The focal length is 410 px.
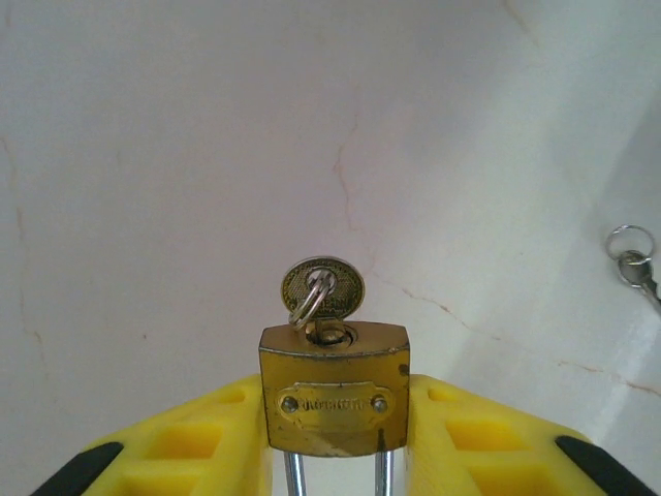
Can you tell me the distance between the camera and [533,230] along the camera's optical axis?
0.539 feet

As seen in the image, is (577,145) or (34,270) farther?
(34,270)

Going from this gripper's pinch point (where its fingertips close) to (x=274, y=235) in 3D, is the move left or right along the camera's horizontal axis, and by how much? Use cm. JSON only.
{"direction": "left", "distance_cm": 2.7}

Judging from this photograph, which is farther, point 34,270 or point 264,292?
point 34,270

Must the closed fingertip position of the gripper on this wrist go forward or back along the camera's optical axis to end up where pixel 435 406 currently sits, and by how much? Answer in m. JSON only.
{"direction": "back", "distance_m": 0.019}

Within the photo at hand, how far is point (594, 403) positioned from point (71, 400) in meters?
0.221

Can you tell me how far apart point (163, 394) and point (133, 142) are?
123 mm

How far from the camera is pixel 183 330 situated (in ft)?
0.596

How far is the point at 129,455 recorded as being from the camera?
0.061m

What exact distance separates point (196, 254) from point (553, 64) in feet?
0.587

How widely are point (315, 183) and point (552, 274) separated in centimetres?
10.5

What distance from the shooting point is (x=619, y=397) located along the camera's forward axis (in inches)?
5.89

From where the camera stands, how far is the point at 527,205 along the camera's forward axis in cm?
16.6

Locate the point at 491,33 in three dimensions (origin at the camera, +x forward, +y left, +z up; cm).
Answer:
(18.1, -7.2, 9.6)

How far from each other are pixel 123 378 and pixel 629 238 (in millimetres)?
222

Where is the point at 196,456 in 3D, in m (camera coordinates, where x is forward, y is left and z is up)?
(0.071, 0.024, -0.037)

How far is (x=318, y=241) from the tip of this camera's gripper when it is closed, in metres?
0.093

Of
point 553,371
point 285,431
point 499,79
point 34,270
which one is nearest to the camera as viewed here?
point 285,431

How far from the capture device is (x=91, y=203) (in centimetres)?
20.1

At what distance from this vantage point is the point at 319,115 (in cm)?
18.8

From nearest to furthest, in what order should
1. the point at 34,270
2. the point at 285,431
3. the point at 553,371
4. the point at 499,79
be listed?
1. the point at 285,431
2. the point at 553,371
3. the point at 499,79
4. the point at 34,270

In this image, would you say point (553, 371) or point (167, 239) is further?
point (167, 239)

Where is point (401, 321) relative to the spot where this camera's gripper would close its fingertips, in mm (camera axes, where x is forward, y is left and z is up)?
(73, -27, 4)

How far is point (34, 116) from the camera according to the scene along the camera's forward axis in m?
0.216

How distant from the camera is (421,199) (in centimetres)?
17.4

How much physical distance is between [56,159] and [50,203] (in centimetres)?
2.3

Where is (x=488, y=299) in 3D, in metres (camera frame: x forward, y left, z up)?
(0.163, -0.063, -0.021)
